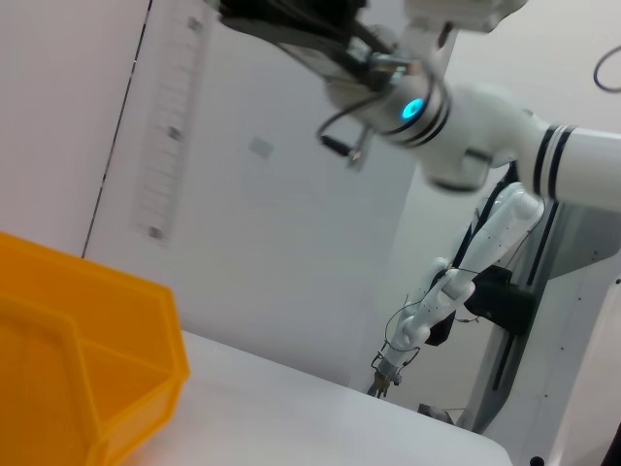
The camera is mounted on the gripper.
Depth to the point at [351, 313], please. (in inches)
30.4 inches
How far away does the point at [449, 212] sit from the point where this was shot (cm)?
239.7 centimeters
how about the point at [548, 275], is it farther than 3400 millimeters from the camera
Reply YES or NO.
NO
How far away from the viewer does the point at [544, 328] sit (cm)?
185.5 centimeters
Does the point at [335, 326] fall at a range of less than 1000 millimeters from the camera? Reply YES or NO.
YES
